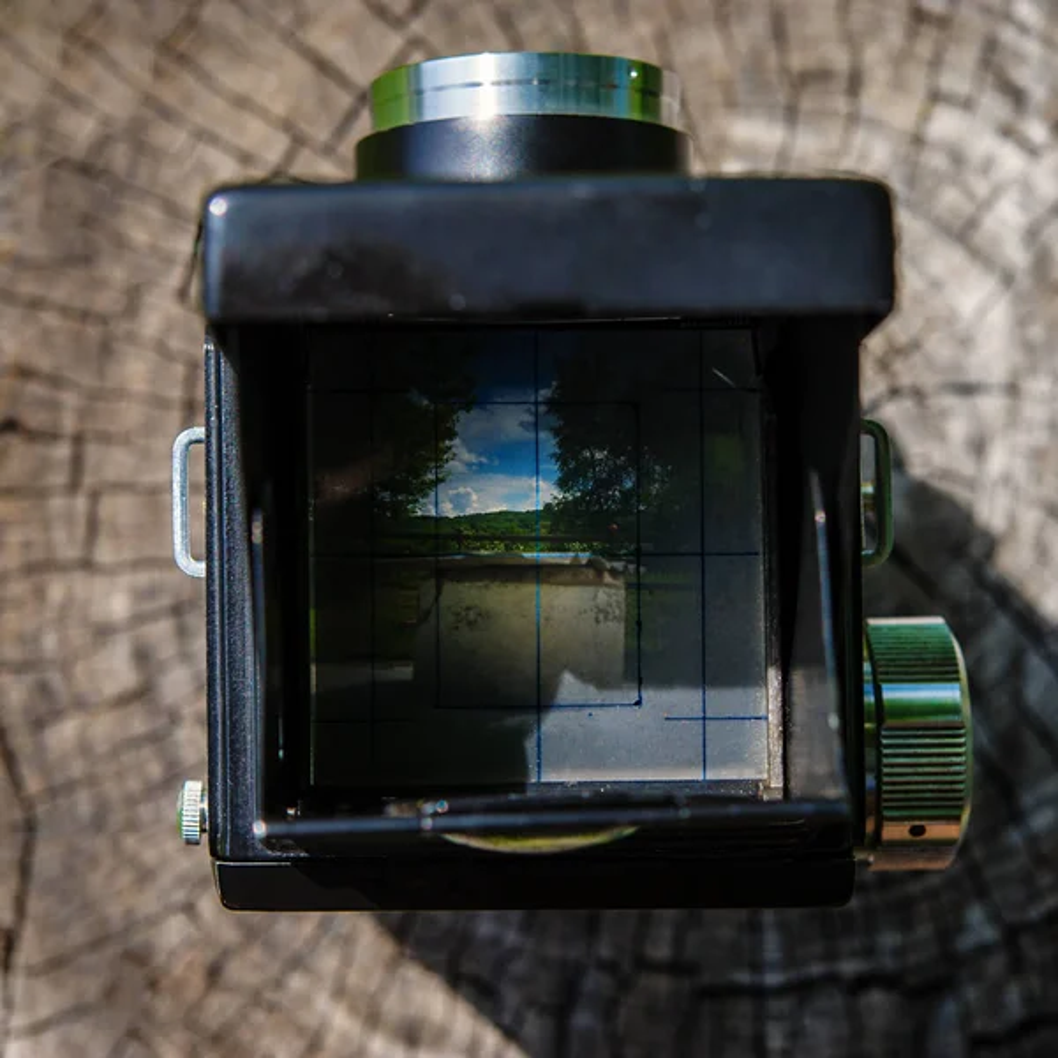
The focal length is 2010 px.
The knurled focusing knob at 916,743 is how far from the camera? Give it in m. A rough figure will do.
Approx. 0.24 metres.

